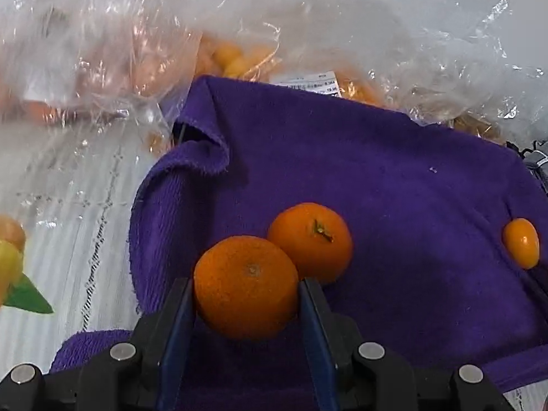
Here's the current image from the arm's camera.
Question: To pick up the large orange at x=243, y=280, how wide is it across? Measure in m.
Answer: 0.035

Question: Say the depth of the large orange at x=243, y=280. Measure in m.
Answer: 0.109

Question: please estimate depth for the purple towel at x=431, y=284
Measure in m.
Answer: 0.182

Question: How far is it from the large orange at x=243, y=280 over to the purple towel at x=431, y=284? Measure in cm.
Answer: 13.8

